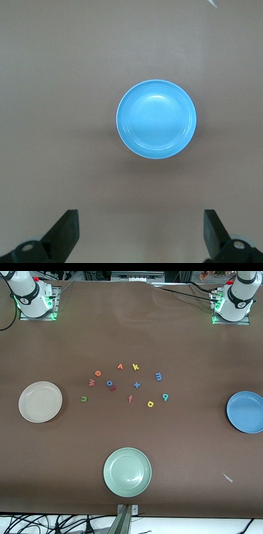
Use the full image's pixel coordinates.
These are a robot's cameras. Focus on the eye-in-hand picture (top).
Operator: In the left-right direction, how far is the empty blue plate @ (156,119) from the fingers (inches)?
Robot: right: 0.5
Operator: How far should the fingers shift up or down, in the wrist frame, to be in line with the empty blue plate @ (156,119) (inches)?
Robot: up: 2.6
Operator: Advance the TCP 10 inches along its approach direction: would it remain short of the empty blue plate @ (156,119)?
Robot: Yep.
